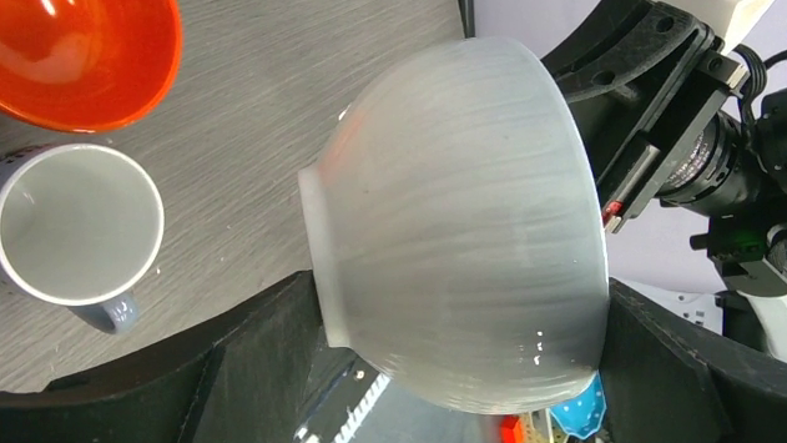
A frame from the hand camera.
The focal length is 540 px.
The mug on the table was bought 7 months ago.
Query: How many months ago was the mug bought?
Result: 7 months ago
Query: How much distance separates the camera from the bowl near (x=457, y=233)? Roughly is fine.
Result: About 12 cm.
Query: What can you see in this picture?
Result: My gripper is holding a pale bowl tipped on its side above a grey wood-grain table with a mug and an orange-red bowl on it, and part of another robot arm is visible at the upper right.
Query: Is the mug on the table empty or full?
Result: The mug is empty.
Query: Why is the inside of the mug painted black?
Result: The inside of the mug is actually white, not black.
